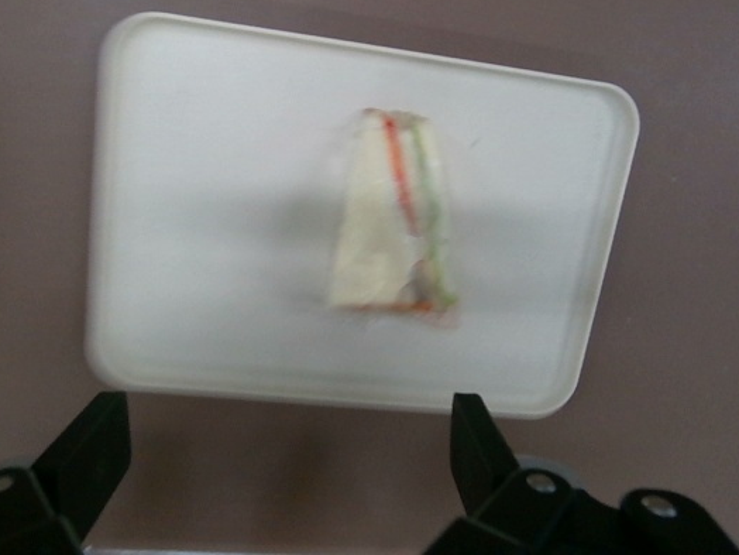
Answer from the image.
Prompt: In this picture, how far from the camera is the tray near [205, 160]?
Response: 38.1 centimetres.

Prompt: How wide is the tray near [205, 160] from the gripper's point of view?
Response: 26.9 centimetres.

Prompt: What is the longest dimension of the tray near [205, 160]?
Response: 38.4 centimetres.

